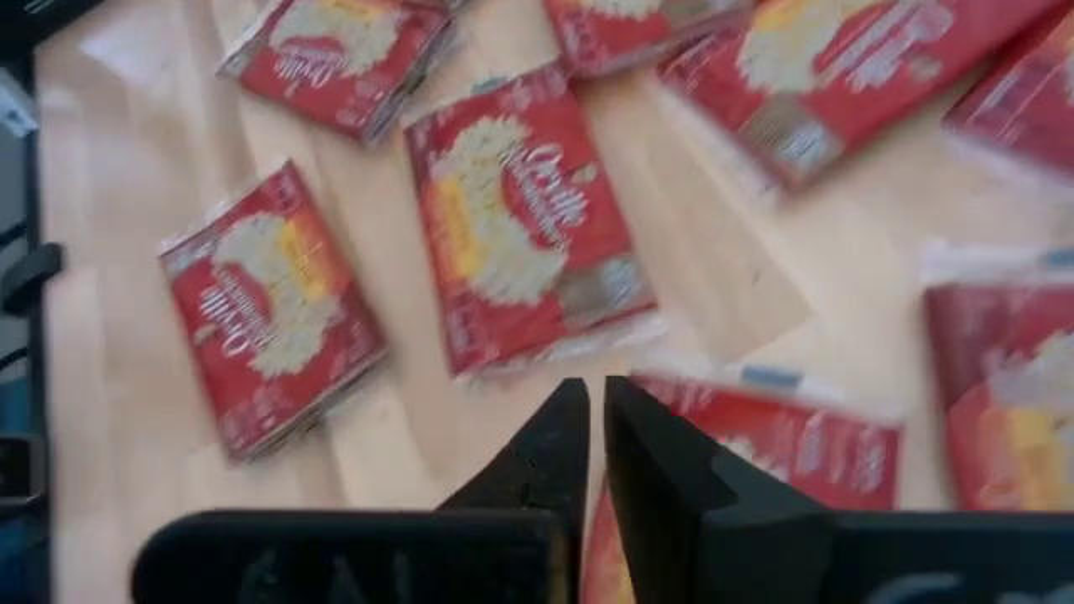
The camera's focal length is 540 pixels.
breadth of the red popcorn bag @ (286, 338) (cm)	10.6
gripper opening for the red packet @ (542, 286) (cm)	10.0
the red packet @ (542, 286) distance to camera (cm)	26.1
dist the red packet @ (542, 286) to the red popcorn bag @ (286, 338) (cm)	14.6
